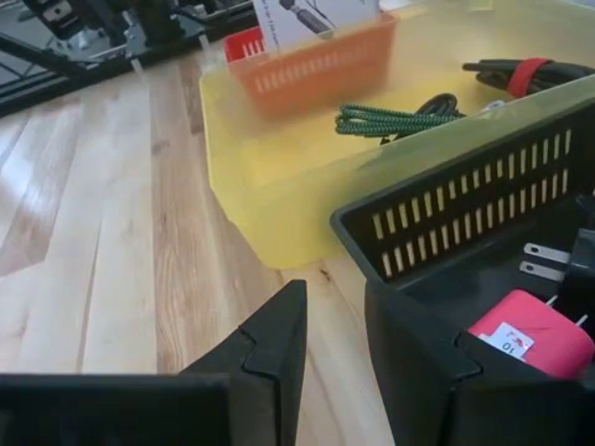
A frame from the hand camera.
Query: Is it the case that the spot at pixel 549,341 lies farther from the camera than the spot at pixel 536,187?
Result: no
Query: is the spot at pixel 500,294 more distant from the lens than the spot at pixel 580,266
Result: yes
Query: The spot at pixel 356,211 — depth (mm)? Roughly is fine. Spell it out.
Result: one hundred eighty-nine millimetres
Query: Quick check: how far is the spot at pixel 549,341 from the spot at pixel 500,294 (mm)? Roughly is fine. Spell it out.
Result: sixty-five millimetres
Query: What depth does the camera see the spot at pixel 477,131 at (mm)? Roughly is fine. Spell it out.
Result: one hundred ninety-seven millimetres
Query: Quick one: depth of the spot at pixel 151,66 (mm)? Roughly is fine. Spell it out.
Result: five hundred seventy millimetres
